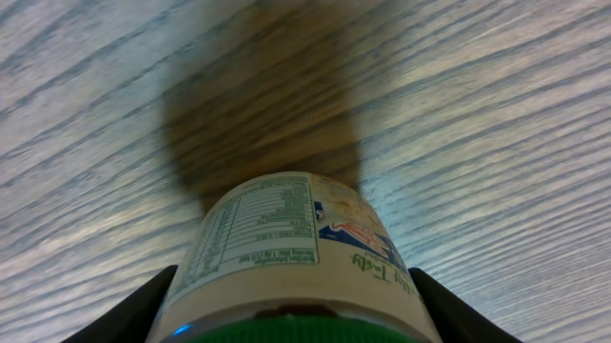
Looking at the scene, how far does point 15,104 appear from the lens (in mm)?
95

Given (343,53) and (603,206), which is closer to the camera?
(343,53)

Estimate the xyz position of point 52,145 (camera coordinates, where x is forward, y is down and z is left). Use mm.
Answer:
(102, -8, 83)

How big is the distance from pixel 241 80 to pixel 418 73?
2.27 inches

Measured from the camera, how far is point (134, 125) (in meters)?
0.101

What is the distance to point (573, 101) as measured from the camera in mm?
110

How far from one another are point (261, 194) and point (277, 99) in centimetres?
3.2

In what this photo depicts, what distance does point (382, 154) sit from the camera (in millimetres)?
113

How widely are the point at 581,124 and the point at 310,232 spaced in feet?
0.376

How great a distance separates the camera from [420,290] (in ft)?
0.251

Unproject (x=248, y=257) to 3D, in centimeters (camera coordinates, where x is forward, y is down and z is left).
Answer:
(6.8, 1.9, 1.2)

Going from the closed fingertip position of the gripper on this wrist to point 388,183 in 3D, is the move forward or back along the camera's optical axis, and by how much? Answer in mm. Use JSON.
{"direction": "forward", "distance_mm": 24}

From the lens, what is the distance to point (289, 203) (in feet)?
0.281

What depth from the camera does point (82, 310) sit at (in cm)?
13.7

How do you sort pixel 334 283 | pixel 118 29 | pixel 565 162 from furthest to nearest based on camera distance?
pixel 565 162 → pixel 118 29 → pixel 334 283

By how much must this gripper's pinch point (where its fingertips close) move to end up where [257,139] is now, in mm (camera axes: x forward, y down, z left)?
(12, -45, 15)

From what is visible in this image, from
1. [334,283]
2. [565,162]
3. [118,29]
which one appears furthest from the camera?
[565,162]

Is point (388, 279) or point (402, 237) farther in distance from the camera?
point (402, 237)

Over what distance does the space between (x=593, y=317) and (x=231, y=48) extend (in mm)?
229

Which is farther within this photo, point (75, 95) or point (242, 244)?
point (75, 95)

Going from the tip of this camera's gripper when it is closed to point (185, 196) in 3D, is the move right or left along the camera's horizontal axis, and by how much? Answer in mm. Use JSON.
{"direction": "left", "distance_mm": 43}

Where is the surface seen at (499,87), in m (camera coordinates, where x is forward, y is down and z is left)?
(0.105, -0.028, -0.068)

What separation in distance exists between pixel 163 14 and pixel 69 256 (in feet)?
0.336

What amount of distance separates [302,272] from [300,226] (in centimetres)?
1.5

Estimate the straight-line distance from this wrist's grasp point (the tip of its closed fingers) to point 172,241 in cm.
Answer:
6.0

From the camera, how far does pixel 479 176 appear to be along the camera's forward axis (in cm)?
12.1

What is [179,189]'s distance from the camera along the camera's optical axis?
113 mm
